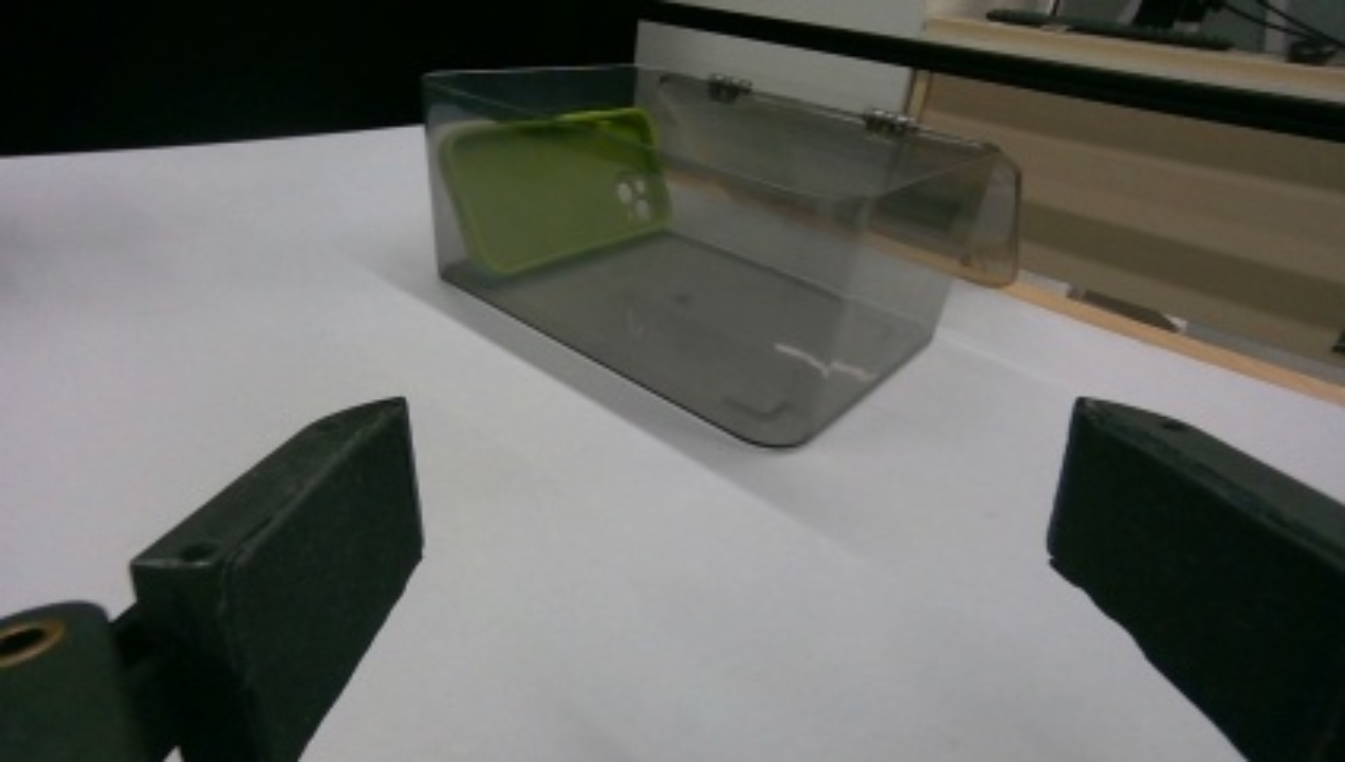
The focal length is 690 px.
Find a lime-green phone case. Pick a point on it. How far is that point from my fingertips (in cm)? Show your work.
Where the fingertips would meet: pixel (726, 420), depth ≈ 11.2 cm
Lime-green phone case: pixel (547, 192), depth ≈ 28.4 cm
Forward = object depth - fingertip depth = 28.4 - 11.2 = 17.2 cm
Right of the fingertips ≈ -6.0 cm
Down from the fingertips ≈ -8.4 cm
Total distance = sqrt(forward^2 + right^2 + down^2) = sqrt(17.2^2 + (-6.0)^2 + (-8.4)^2) = 20.1 cm
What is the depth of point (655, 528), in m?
0.220
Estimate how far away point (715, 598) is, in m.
0.198
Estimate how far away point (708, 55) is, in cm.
167.3
